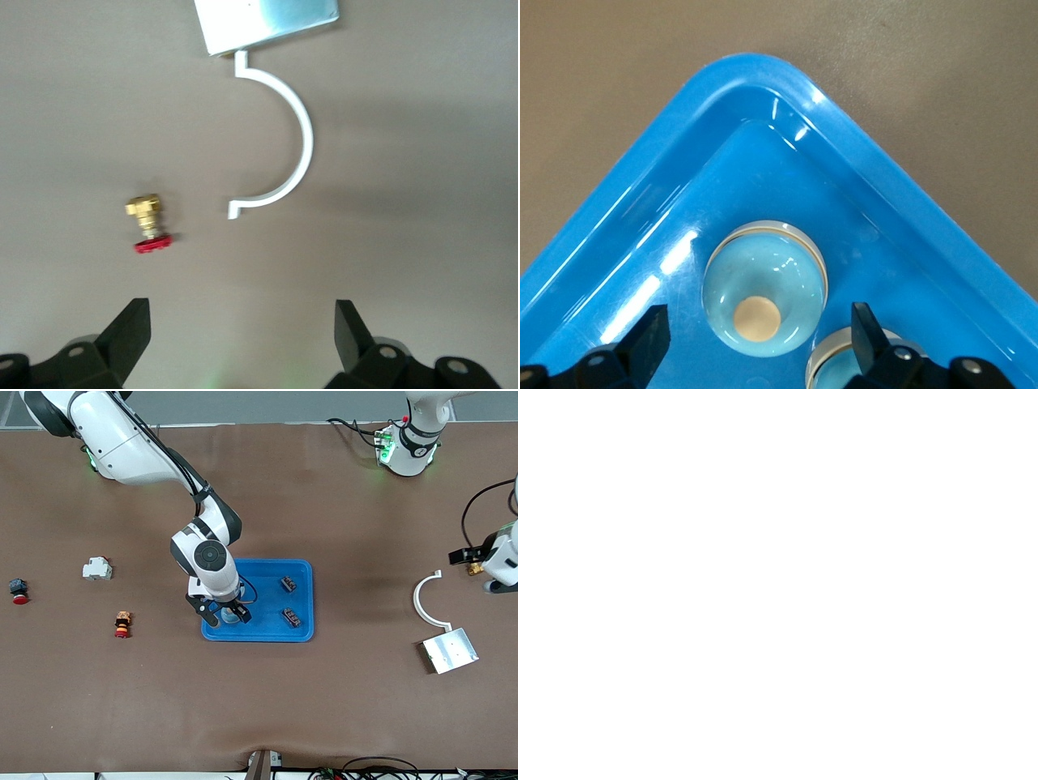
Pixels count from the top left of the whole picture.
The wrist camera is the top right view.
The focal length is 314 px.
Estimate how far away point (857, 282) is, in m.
0.170
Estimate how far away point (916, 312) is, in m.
0.169
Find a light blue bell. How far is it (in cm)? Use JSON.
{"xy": [764, 300], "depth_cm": 13.4}
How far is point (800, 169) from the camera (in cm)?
16.4
